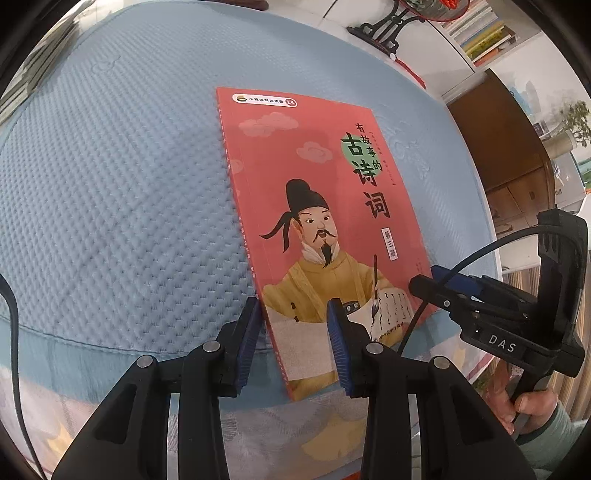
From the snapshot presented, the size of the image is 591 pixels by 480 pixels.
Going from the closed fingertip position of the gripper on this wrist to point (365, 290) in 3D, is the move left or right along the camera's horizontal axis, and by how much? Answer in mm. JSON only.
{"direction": "right", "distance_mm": 53}

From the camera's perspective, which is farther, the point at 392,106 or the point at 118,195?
the point at 392,106

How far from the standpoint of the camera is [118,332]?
0.084 metres

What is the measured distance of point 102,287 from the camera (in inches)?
3.36

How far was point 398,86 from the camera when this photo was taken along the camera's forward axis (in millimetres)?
307

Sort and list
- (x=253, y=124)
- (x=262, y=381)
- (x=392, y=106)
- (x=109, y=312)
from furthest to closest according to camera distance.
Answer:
(x=392, y=106), (x=253, y=124), (x=262, y=381), (x=109, y=312)

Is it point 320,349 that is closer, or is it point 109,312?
point 109,312

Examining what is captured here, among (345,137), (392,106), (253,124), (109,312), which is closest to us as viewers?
(109,312)

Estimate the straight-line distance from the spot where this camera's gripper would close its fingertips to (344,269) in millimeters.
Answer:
46

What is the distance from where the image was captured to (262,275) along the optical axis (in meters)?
0.127

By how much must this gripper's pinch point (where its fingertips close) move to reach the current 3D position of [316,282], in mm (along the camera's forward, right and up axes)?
(11, 15, 12)

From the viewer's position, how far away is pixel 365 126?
0.211 metres

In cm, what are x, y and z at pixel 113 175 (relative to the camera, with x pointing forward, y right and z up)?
(10.0, -10.8, 4.2)

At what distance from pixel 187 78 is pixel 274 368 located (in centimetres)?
22.4

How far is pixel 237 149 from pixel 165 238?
0.245 feet

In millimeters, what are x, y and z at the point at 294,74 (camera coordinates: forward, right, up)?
(187, 1, 178)

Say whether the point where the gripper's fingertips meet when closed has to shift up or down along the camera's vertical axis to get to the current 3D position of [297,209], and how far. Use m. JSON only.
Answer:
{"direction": "up", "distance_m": 0.059}

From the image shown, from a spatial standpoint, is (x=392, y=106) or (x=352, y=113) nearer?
(x=352, y=113)

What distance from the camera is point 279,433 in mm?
106

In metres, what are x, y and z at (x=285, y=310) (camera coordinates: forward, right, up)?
(0.128, -0.004, -0.037)

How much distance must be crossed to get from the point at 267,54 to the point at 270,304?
0.820ft

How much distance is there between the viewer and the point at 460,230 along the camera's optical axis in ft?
0.840

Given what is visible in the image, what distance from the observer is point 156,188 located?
0.111 m

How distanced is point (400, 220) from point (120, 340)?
23.0cm

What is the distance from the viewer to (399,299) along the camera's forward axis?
0.559 feet

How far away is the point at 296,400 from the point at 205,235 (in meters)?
0.112

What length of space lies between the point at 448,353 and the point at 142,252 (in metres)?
0.297
